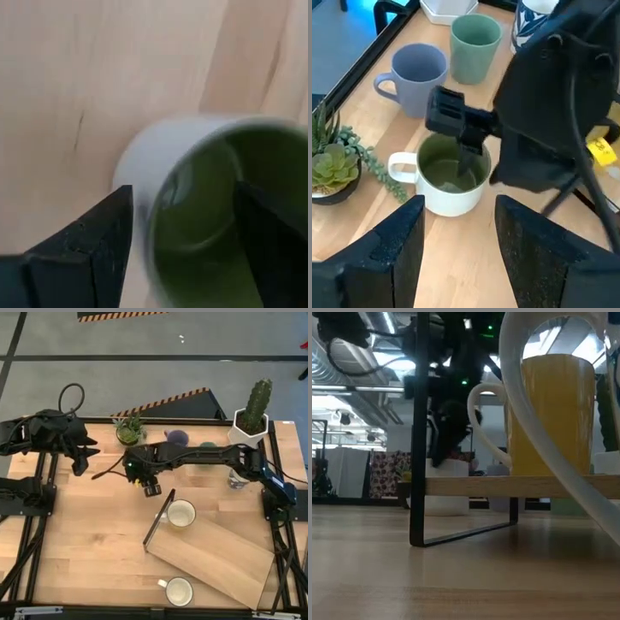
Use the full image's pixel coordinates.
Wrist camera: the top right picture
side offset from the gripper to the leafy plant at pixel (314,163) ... Left by 16.3 centimeters
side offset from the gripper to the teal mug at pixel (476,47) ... Right by 5.9 centimeters
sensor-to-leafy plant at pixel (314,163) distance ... 35.4 centimeters
